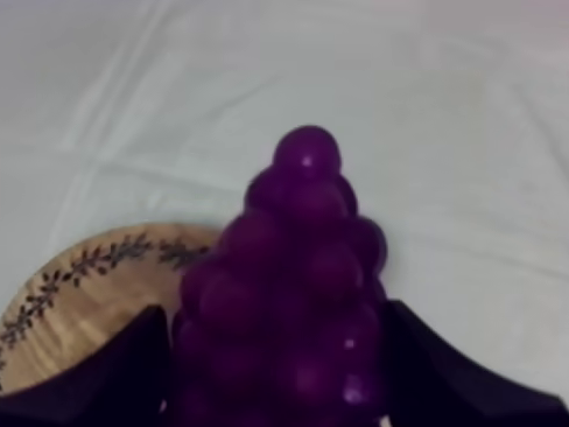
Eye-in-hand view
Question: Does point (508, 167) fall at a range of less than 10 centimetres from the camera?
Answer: no

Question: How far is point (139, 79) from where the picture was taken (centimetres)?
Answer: 37.2 centimetres

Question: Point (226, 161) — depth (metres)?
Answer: 0.343 metres

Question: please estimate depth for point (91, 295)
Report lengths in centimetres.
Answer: 31.1 centimetres

